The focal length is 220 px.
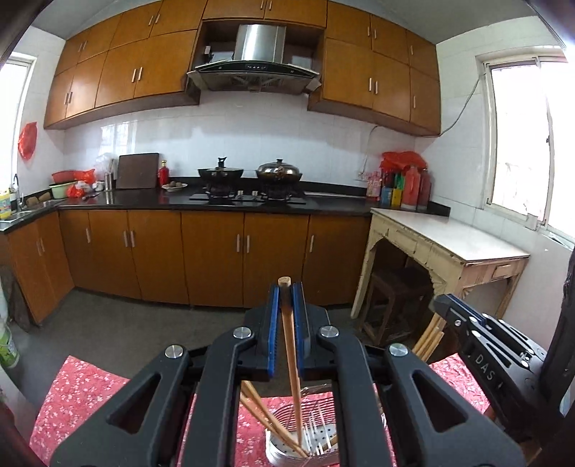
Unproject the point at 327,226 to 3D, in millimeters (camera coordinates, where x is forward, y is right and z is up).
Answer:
(1310, 239, 43)

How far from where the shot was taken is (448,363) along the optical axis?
373 millimetres

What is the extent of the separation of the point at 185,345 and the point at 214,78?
1.676 meters

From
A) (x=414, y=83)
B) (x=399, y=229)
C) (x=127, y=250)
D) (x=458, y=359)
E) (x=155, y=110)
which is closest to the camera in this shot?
(x=458, y=359)

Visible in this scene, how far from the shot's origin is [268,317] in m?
0.090

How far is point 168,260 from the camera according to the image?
1233mm

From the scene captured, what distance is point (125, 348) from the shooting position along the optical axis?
89.7 cm

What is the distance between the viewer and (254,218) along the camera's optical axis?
1.227 metres

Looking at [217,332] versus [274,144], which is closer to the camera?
[217,332]

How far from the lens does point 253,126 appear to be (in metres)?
1.567

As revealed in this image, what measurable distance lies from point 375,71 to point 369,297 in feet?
5.165

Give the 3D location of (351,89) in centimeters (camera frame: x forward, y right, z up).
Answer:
(123.1, 43.7, 97.5)

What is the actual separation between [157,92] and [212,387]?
161.2 cm

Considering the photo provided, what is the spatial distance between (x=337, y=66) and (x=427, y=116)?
0.842 metres

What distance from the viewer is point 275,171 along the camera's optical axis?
1350 mm

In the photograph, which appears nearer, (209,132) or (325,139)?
(209,132)

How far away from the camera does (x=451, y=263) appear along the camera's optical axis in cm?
63.0

